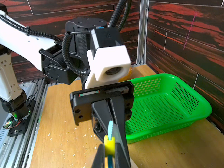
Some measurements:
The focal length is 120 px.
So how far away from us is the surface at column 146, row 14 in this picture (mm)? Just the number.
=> 754
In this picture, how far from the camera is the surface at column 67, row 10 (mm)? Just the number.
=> 657
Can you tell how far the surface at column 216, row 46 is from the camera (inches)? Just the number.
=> 16.2
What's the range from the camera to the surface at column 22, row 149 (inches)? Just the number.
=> 17.7
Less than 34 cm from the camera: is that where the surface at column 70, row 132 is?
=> No
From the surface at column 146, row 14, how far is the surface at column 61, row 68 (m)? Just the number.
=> 0.717
